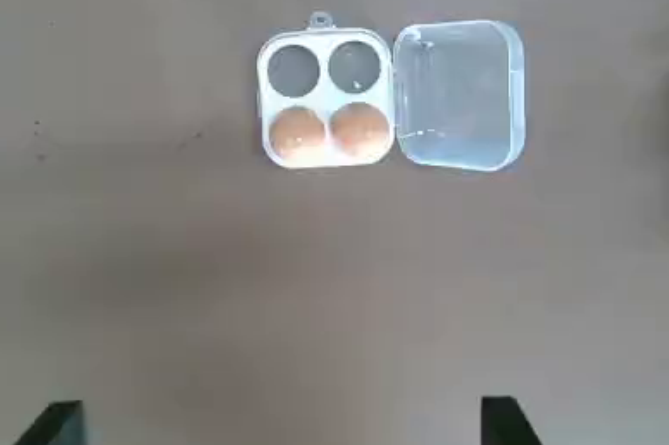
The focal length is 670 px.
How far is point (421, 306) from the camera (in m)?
0.573
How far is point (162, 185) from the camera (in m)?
0.552
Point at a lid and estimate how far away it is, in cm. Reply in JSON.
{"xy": [459, 112], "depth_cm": 49.8}
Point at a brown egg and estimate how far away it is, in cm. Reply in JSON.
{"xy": [361, 126], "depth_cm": 49.9}
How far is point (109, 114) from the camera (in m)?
0.542
